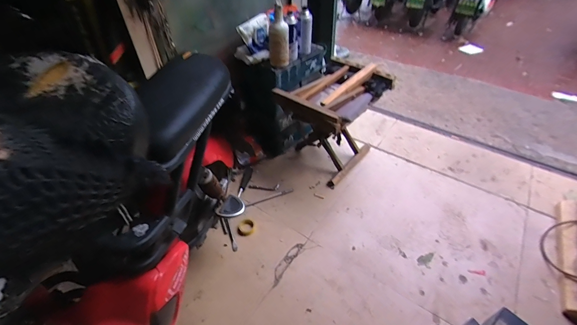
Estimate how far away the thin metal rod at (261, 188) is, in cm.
111.0
